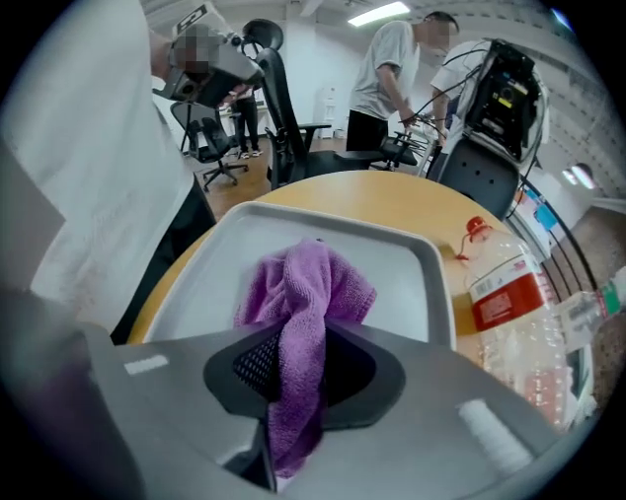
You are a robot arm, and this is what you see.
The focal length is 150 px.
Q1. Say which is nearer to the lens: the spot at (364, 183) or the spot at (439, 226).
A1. The spot at (439, 226).

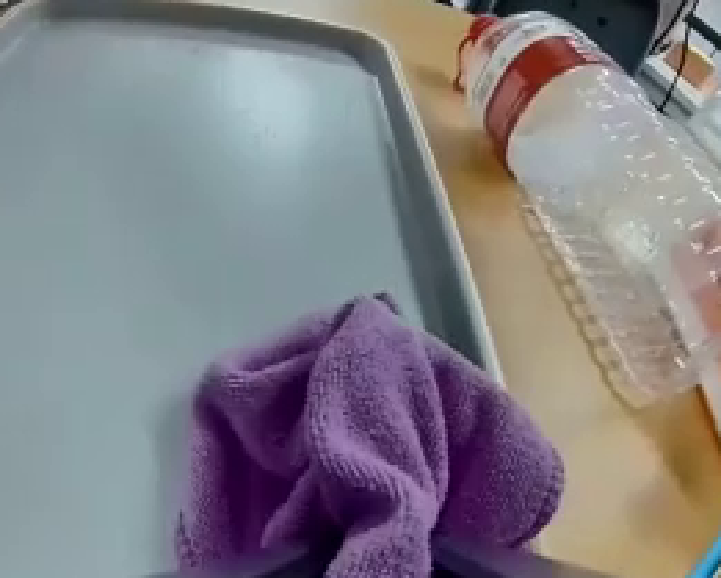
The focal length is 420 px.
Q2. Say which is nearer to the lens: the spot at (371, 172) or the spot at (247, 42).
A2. The spot at (371, 172).

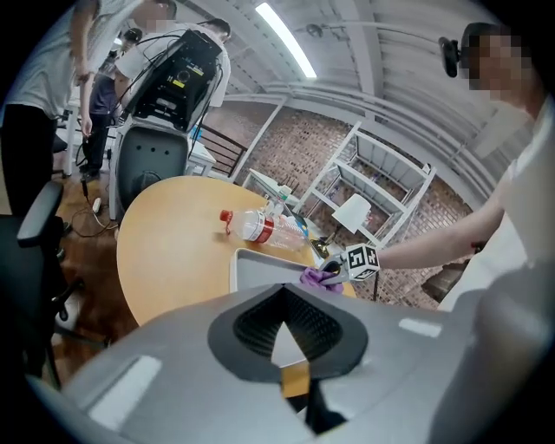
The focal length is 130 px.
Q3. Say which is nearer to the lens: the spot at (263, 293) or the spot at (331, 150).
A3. The spot at (263, 293).

